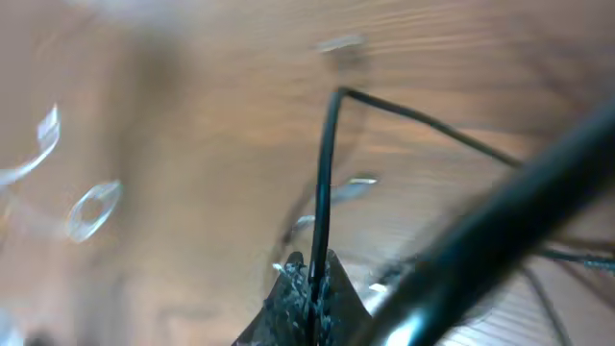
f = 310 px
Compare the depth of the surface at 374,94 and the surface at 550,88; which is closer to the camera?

The surface at 550,88.

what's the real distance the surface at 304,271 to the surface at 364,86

202 mm.

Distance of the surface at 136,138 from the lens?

451 mm.

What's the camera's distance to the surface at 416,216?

216 mm.

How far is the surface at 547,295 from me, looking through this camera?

170 mm.

